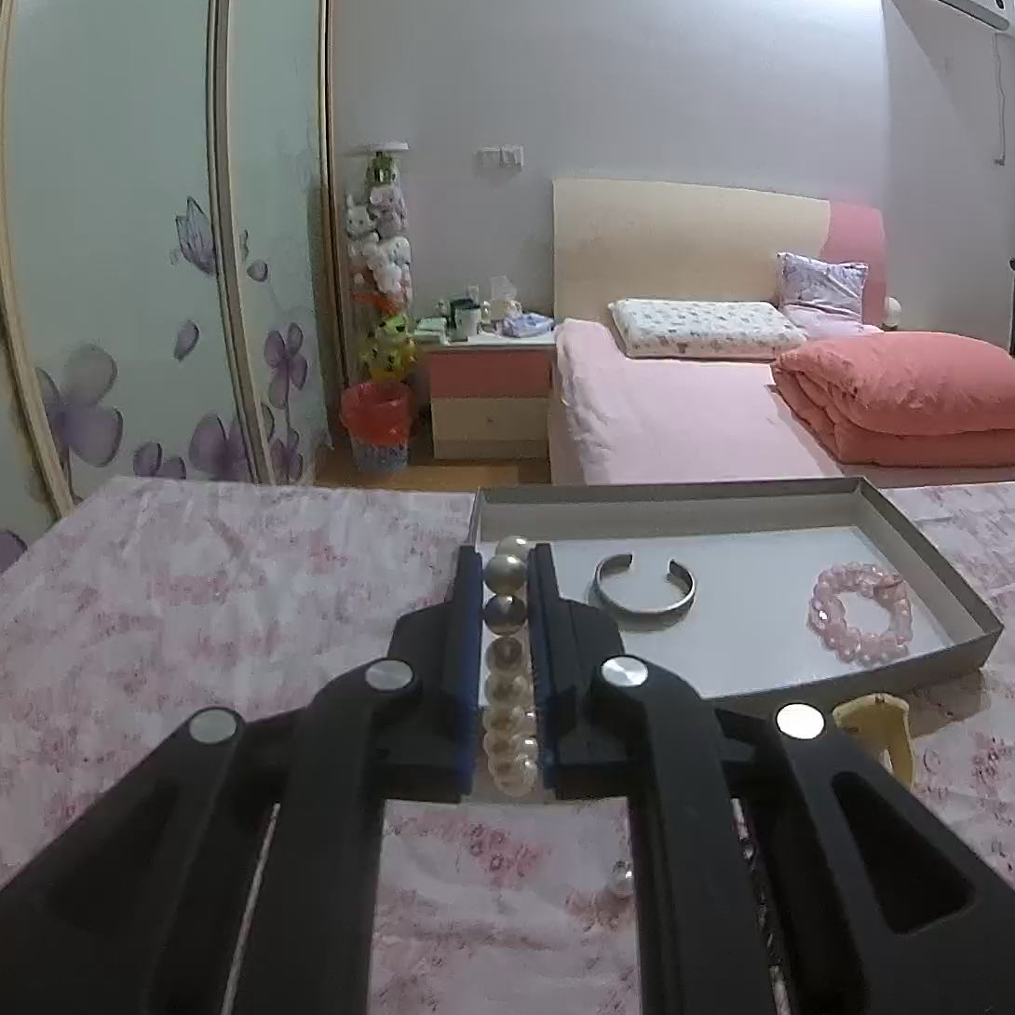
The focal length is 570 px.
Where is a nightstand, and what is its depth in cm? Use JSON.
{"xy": [488, 385], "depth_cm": 199.6}
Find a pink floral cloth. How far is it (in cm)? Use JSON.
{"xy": [168, 600], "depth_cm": 33.3}
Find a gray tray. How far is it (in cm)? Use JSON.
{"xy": [757, 546], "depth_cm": 38.8}
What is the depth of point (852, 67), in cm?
176.6
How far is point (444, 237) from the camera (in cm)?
213.3
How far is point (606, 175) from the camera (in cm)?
202.7
